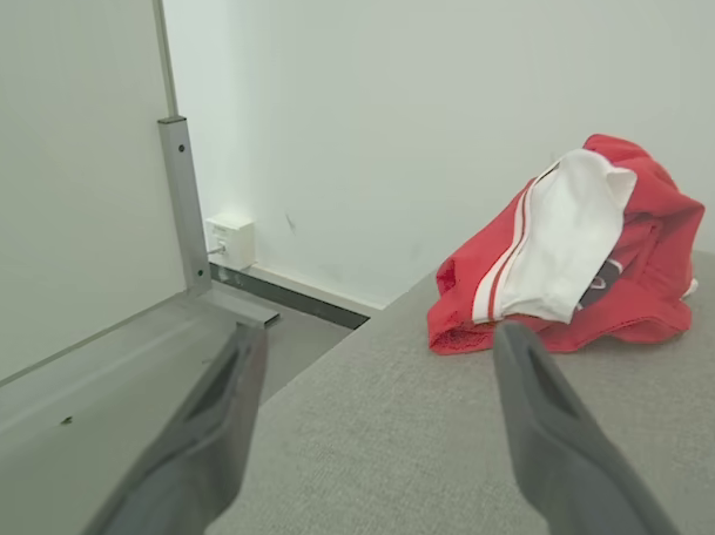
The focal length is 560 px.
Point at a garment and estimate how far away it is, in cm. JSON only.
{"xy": [577, 268], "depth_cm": 32.3}
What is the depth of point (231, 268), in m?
1.106
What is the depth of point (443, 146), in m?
0.798
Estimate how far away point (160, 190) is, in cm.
88.9
